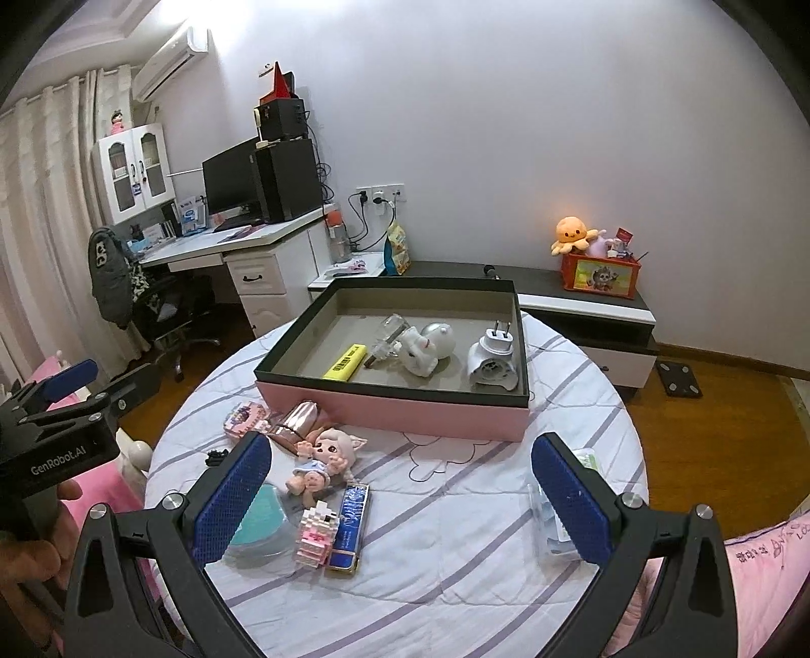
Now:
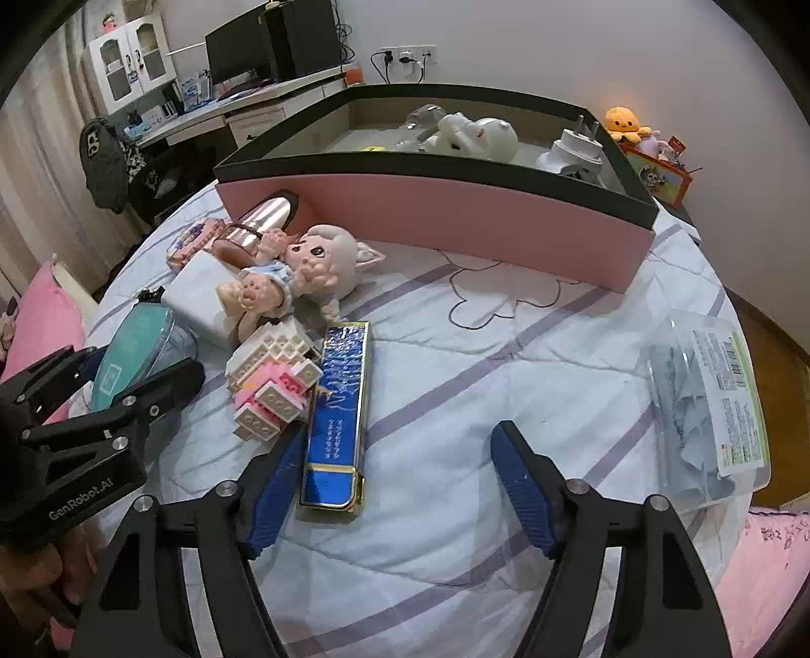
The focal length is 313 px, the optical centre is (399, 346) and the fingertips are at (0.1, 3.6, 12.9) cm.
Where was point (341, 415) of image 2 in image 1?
[351, 529]
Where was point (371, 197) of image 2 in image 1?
[359, 407]
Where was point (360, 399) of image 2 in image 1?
[361, 523]
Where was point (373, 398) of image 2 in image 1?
[369, 522]
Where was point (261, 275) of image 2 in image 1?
[312, 471]
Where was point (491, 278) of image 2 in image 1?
[432, 449]
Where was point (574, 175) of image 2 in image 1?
[491, 365]
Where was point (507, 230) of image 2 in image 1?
[440, 422]
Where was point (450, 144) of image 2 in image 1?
[408, 353]
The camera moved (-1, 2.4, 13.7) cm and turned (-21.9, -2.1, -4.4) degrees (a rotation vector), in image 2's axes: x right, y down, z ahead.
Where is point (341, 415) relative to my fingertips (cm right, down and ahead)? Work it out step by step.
Match in image 1: (351, 529)
Lens distortion: too large to triangulate
Estimated depth ≈ 11.4 cm
Right of the camera = (x − centre x) × depth / focal length = (341 − 399) × 11.4 / 313 = -2.1 cm
Down from the camera = (y − centre y) × depth / focal length = (415 − 346) × 11.4 / 313 = 2.5 cm
From the fingertips = (right, down, depth) − fingertips = (-2.1, 2.5, 11.4) − (0.1, 3.6, 12.9) = (-2.2, -1.1, -1.5) cm
Between the fingers? maybe
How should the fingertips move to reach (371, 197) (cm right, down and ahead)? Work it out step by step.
Match in image 1: (359, 407)
Lens distortion: too large to triangulate
Estimated depth ≈ 16.1 cm
Right of the camera ≈ -1.6 cm
Down from the camera ≈ -8.4 cm
From the fingertips = (right, down, depth) − fingertips = (-1.6, -8.4, 16.1) − (0.1, 3.6, 12.9) = (-1.7, -12.0, 3.2) cm
Between the fingers? no
